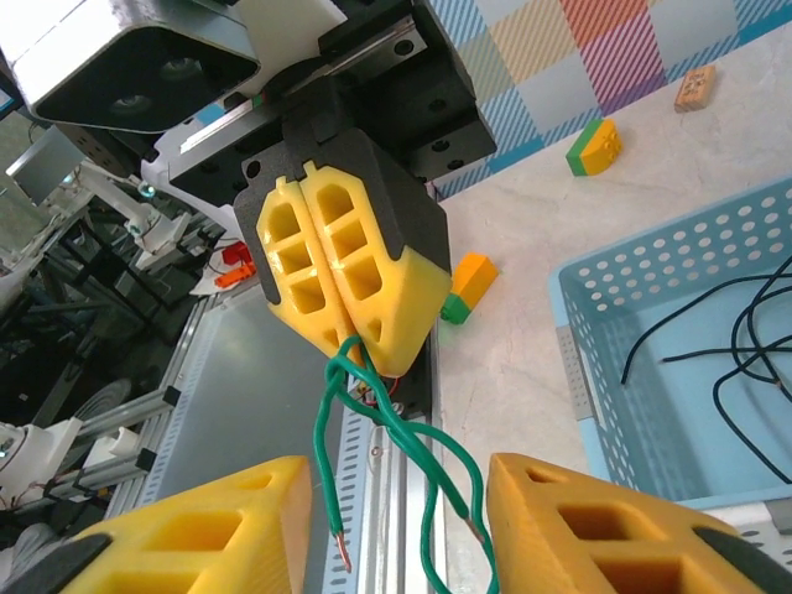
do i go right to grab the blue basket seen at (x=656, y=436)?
yes
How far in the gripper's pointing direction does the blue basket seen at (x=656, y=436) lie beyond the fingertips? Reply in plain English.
In the gripper's forward direction, the gap from the tips to the blue basket seen at (x=656, y=436) measures 21 centimeters.
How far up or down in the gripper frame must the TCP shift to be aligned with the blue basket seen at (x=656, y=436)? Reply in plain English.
The gripper's vertical error to the blue basket seen at (x=656, y=436), expressed in its own frame, is 18 centimeters down.
